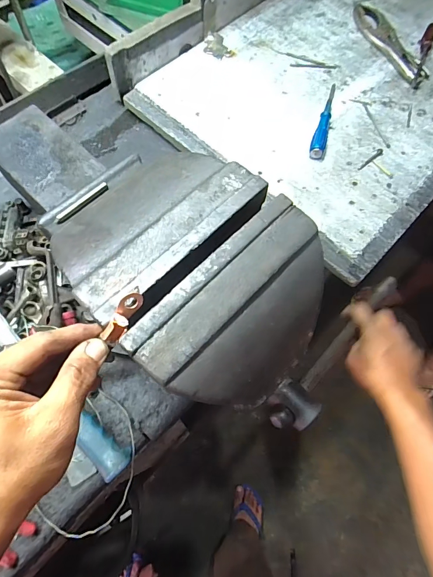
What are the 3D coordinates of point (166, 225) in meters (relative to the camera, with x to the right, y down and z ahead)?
(-0.044, -0.056, 0.307)

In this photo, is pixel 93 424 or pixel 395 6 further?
pixel 395 6

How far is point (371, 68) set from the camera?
762 mm

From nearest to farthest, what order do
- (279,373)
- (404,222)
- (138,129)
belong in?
(279,373)
(404,222)
(138,129)

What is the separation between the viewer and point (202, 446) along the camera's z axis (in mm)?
1267

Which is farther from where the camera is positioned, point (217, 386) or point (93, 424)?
point (93, 424)

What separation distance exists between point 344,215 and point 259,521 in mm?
1067

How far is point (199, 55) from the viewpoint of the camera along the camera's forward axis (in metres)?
0.748

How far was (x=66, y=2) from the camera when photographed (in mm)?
1043

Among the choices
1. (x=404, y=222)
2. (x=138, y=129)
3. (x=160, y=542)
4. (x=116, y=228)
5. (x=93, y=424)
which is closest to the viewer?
(x=116, y=228)

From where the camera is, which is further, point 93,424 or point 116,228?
point 93,424

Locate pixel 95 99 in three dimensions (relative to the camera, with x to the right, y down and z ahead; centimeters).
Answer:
(-25.4, -39.8, 73.1)

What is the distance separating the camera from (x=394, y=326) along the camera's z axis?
50.2cm

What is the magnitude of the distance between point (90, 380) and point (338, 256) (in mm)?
474

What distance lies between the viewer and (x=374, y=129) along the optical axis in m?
0.696

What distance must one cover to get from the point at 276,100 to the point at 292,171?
0.602 ft

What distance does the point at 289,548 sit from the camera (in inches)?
45.71

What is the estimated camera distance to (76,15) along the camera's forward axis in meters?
1.091

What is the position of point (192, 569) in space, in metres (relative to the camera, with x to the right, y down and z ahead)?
(-0.075, 0.888, 1.090)

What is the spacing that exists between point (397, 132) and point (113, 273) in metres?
0.678

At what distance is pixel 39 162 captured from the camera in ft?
1.557

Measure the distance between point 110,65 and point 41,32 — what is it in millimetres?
1133

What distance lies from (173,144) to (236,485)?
3.736 feet
